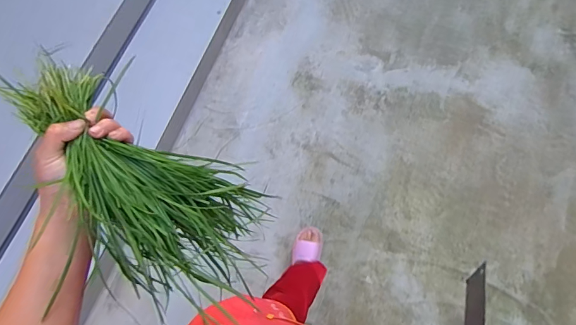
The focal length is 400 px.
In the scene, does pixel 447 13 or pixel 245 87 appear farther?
pixel 447 13

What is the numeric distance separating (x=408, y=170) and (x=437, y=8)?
33.81 inches

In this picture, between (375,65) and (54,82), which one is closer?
(54,82)

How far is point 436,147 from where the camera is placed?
1.67 meters

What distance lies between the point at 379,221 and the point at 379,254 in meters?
0.13

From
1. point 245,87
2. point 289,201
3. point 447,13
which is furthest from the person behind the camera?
point 447,13

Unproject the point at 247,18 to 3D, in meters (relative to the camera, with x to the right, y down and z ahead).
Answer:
(-0.182, -0.665, 1.836)

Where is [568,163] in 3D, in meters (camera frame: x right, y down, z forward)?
(1.208, 0.005, 1.643)

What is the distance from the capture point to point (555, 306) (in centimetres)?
143.5

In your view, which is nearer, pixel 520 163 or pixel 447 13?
pixel 520 163

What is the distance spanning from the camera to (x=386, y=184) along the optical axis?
1.61m

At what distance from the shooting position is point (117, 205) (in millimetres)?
399

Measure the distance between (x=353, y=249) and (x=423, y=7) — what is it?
1227 millimetres

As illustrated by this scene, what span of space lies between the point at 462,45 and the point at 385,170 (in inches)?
29.59

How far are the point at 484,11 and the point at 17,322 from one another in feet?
7.12

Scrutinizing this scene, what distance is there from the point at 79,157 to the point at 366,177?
4.306ft

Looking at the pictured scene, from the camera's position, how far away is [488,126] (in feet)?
5.45

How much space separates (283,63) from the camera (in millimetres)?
1749

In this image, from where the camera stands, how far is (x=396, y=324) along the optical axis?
1.40 metres

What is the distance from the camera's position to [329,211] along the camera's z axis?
1.54 metres

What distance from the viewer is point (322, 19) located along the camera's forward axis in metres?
1.85

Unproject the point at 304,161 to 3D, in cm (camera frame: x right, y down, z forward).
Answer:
(7.1, -0.3, 162.2)

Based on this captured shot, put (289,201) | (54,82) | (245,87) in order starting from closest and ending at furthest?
(54,82), (289,201), (245,87)
